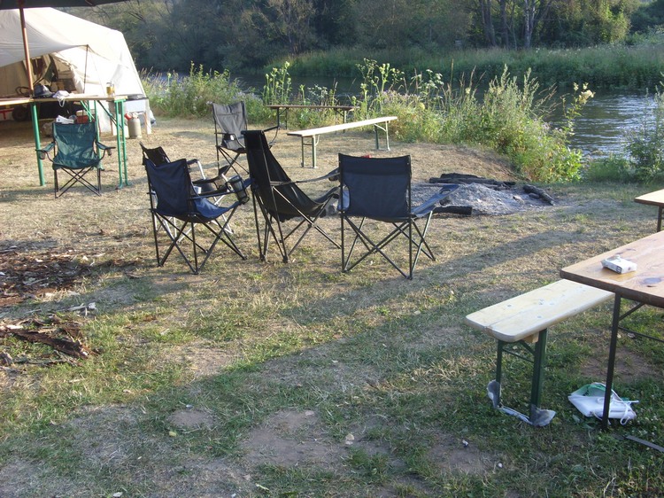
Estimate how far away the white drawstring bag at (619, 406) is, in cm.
356.1
